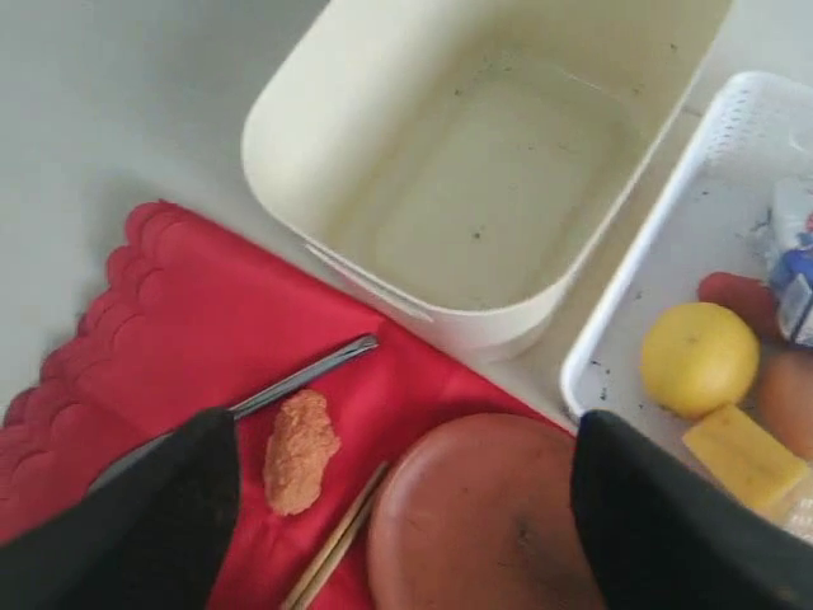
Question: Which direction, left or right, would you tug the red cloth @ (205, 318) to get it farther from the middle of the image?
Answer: Left

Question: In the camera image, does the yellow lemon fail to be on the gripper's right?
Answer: No

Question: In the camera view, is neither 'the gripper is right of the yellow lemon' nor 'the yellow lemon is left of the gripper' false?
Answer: No

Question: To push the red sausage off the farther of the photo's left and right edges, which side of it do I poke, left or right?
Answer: Right

